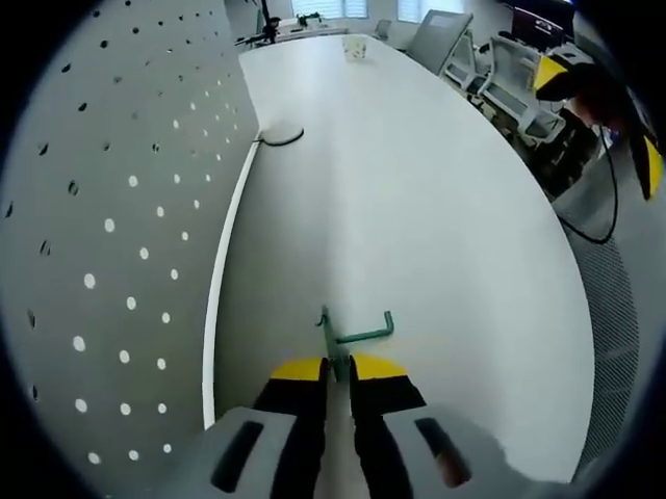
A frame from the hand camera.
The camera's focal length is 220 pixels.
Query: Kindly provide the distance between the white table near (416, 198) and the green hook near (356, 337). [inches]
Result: 4.8in
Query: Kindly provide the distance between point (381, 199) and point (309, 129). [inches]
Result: 5.6in
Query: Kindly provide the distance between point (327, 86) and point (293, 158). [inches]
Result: 9.1in
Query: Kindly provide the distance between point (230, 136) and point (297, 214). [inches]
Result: 4.0in
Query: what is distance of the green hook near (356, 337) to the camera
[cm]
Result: 12.7cm
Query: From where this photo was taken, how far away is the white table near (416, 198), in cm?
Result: 17.5cm
